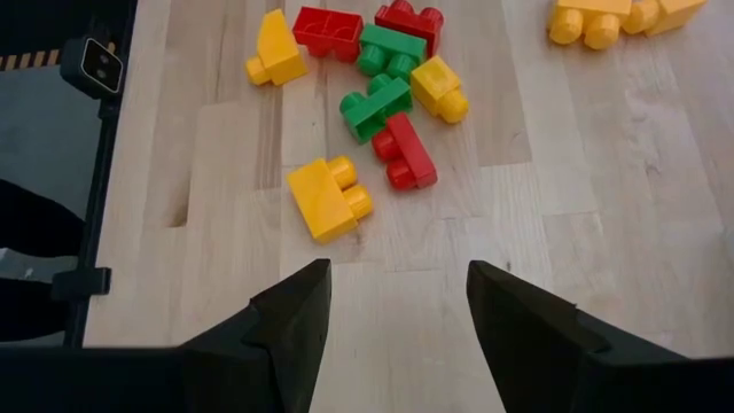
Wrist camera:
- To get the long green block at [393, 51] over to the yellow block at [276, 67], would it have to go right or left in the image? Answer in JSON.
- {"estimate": "left"}
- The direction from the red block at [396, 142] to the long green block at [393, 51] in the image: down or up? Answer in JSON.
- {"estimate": "up"}
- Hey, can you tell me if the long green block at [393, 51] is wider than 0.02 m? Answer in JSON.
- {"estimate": true}
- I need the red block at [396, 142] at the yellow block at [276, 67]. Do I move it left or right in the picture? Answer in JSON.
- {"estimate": "left"}
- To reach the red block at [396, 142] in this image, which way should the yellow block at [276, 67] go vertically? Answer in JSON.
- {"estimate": "down"}
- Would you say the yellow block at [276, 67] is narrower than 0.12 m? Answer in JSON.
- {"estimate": true}
